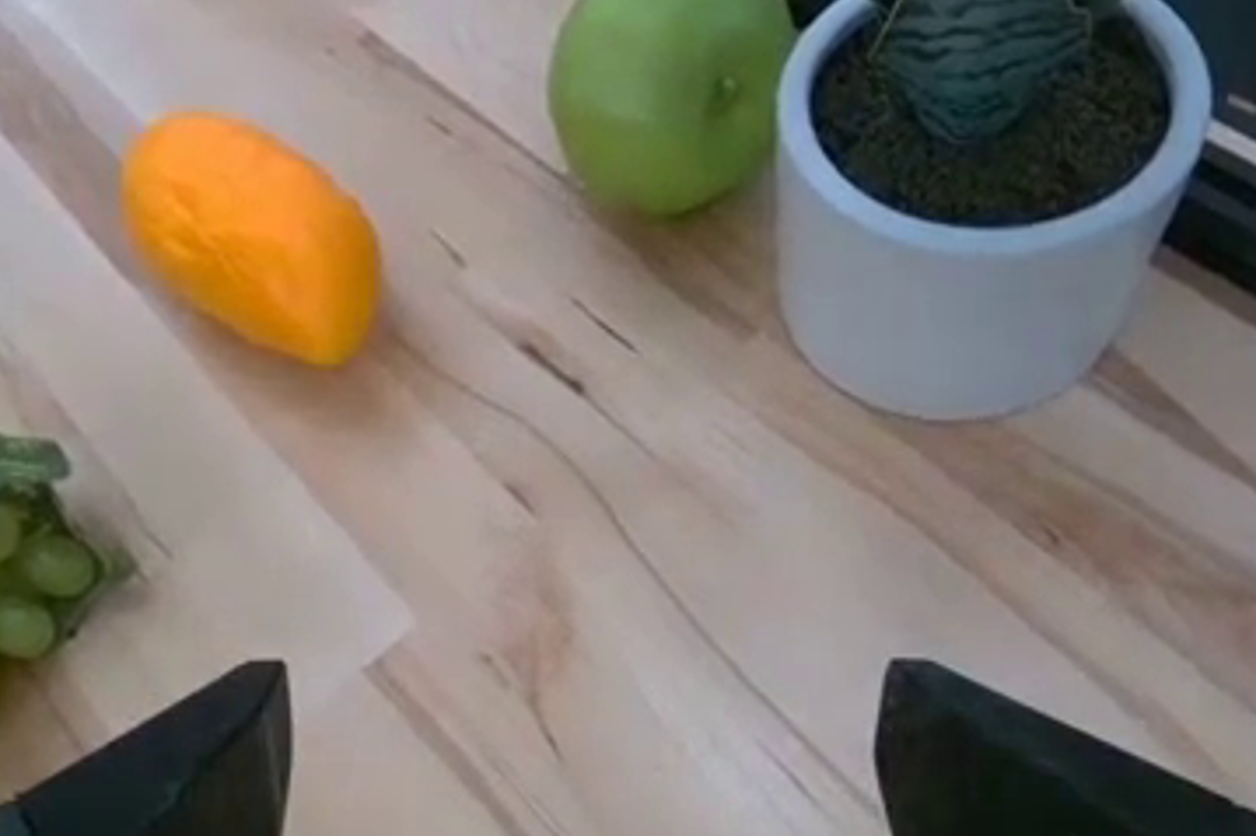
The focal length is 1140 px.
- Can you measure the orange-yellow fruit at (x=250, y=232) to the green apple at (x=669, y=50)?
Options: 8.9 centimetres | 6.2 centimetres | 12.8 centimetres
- 12.8 centimetres
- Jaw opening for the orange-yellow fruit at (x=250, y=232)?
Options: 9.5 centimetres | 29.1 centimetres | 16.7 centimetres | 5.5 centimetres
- 5.5 centimetres
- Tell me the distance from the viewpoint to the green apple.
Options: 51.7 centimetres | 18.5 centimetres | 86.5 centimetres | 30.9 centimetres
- 30.9 centimetres
